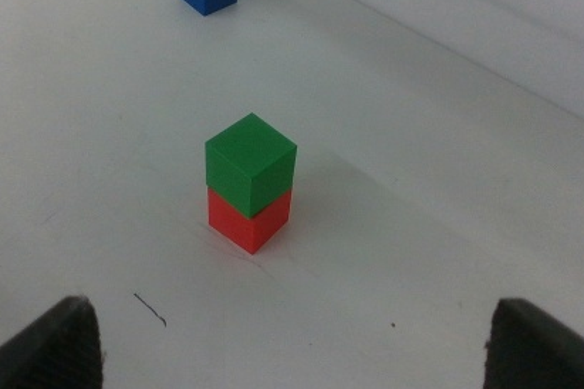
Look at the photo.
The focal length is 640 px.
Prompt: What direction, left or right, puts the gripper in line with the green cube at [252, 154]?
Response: left

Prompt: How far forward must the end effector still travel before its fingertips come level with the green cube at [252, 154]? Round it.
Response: 14 inches

